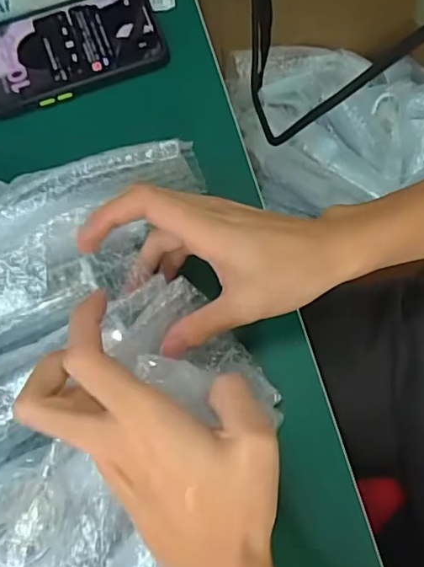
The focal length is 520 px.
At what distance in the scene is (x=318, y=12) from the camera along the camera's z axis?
0.88 metres

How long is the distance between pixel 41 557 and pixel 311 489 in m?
0.17

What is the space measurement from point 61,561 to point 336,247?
232 millimetres

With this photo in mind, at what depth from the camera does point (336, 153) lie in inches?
32.13

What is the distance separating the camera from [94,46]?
0.44 metres

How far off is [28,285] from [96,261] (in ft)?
0.14

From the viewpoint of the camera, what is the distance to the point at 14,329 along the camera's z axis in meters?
0.33

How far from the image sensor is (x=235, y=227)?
0.30 meters

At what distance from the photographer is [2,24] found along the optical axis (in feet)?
1.48

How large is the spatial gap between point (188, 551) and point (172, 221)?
16.8 centimetres

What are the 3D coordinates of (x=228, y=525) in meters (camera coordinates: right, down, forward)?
(0.009, 0.113, 0.231)

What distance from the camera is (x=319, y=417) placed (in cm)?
35.9

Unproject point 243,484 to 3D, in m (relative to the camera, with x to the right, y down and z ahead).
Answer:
(0.016, 0.094, 0.232)

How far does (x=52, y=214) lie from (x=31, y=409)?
0.13m

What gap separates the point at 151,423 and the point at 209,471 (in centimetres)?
3.4

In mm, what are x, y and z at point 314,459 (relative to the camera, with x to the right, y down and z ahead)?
(74, 128, 353)

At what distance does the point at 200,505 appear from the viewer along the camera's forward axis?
232mm

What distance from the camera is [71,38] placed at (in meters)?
0.44
